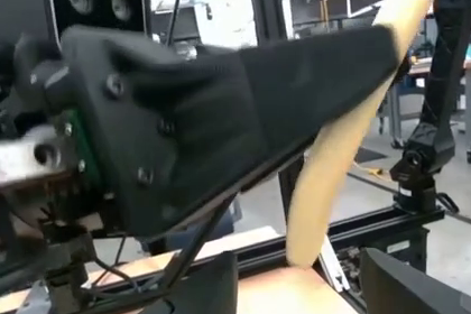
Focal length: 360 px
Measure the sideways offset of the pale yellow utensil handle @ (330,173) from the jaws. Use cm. 1.0 cm right, more or less.
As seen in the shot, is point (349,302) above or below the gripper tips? In the shot, point (349,302) is below the gripper tips.
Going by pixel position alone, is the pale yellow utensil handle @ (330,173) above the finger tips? Yes.
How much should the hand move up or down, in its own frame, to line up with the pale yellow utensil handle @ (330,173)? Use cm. You'd move 2.5 cm up.
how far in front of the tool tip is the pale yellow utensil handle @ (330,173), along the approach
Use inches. The pale yellow utensil handle @ (330,173): 0.3 in.
